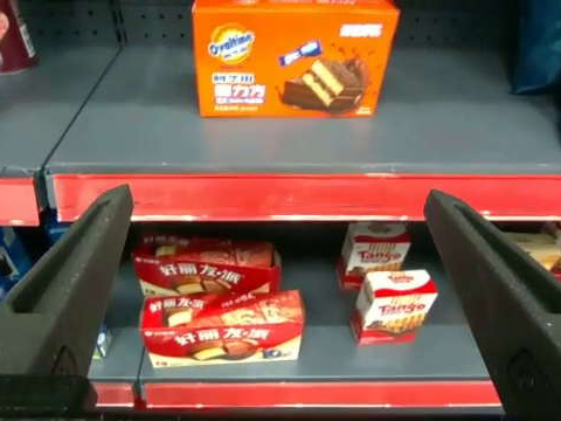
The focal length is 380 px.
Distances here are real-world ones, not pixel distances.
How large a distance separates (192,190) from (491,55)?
19.07 inches

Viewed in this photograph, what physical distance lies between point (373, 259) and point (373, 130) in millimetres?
358

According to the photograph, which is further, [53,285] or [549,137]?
[549,137]

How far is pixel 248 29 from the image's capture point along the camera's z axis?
337 mm

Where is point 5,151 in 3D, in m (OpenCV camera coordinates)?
(-0.251, -0.054, 0.331)

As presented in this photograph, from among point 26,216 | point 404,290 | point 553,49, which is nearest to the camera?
point 26,216

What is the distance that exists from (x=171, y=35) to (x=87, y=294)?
53.5 cm

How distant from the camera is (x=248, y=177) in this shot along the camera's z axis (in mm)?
326

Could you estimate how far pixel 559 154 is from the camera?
361mm

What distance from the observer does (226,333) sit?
22.40 inches

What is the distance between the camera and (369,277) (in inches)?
23.82

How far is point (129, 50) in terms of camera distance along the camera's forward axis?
0.522m

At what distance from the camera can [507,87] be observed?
1.553 ft

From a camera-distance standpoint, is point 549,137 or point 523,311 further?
point 549,137

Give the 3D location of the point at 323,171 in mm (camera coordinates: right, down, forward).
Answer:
(36, -33, 332)

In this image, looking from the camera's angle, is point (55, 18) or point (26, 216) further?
point (55, 18)

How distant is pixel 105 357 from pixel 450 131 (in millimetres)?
603

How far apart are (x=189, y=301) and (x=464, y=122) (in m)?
0.433

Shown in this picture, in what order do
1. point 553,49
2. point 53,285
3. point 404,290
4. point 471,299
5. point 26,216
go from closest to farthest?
point 53,285 < point 471,299 < point 26,216 < point 553,49 < point 404,290

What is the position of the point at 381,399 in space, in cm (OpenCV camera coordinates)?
(16.8, 31.5, 64.8)

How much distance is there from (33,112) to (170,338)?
356 mm

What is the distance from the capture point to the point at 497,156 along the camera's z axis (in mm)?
355

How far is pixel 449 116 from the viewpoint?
0.410 meters
